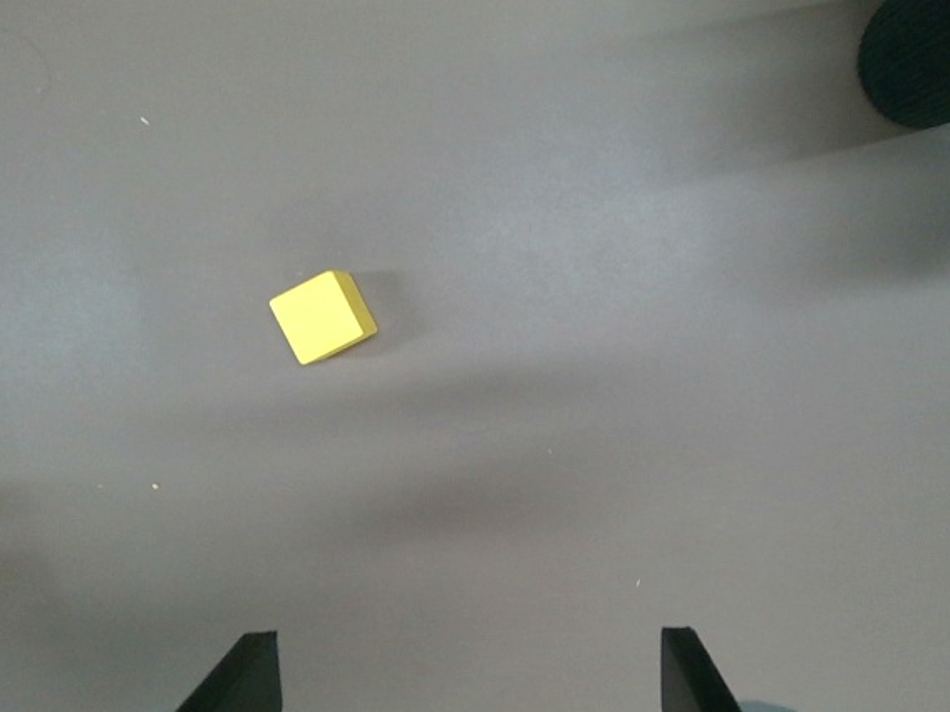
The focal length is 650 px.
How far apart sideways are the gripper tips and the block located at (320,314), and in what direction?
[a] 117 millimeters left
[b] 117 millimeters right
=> a
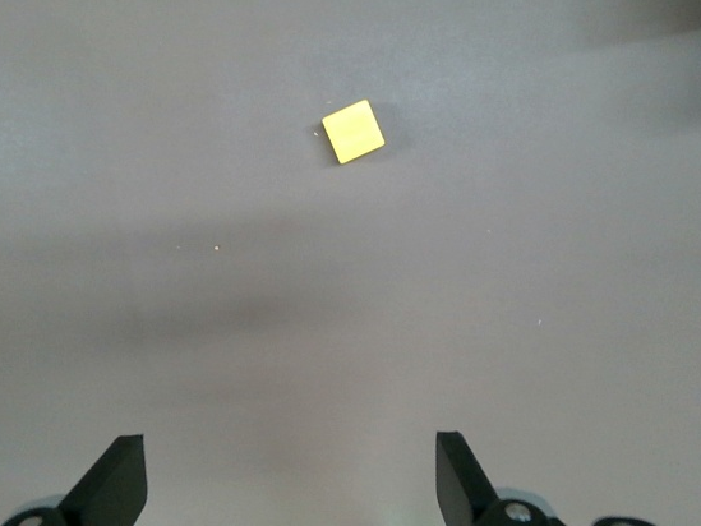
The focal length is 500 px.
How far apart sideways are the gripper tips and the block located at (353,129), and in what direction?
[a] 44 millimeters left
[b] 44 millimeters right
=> b
